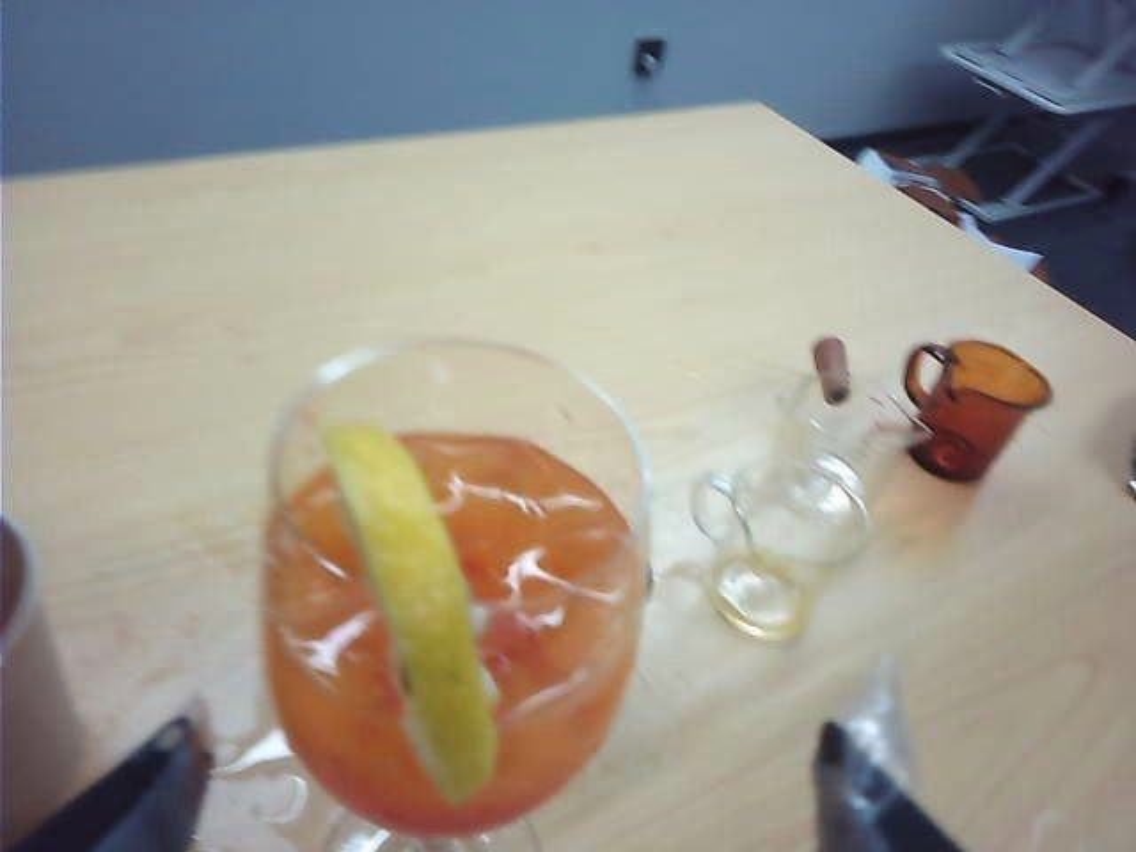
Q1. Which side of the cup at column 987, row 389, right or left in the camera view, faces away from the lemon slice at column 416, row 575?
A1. right

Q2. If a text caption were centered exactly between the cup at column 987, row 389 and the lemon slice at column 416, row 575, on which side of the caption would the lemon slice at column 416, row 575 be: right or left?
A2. left

